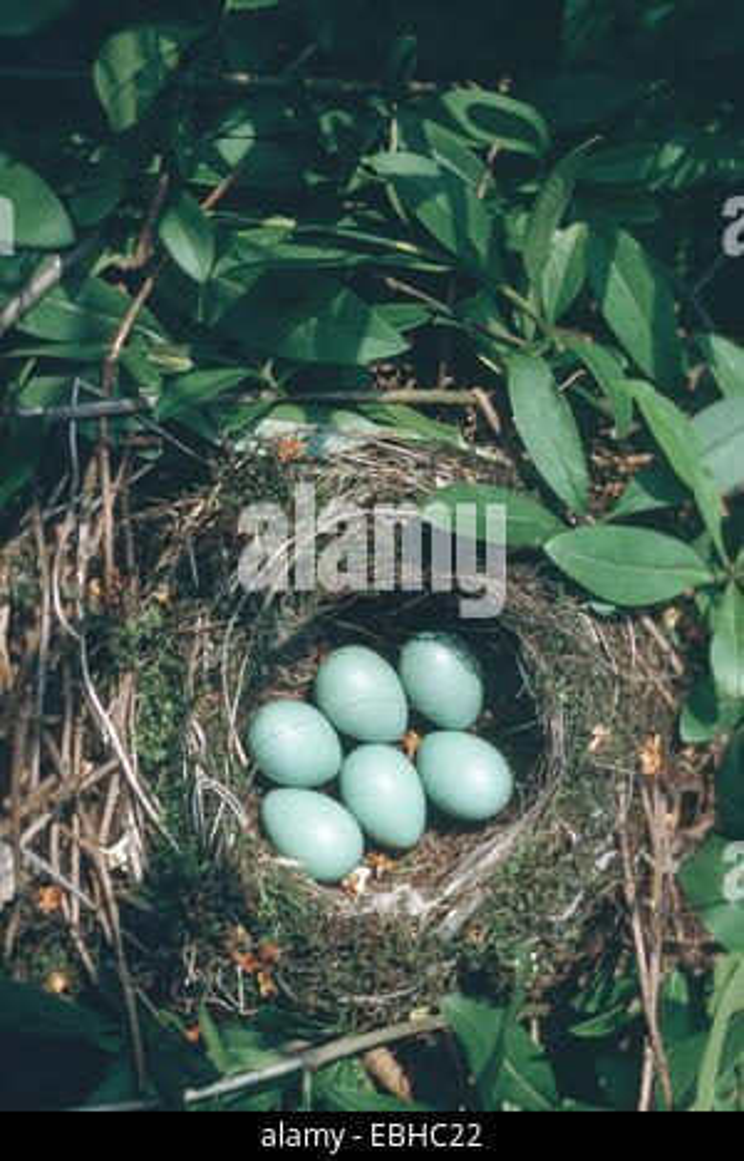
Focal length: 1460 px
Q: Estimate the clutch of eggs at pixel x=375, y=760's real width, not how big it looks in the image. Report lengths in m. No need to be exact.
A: 0.07 meters.
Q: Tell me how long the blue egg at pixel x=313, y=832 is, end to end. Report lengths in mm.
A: 29 millimeters.
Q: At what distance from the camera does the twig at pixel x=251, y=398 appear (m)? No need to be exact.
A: 0.36 meters.
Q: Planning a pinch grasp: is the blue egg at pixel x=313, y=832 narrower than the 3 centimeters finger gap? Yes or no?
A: Yes.
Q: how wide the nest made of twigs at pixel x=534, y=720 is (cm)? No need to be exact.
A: 12 centimeters.
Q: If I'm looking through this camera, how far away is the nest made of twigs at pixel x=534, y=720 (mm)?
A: 388 millimeters.
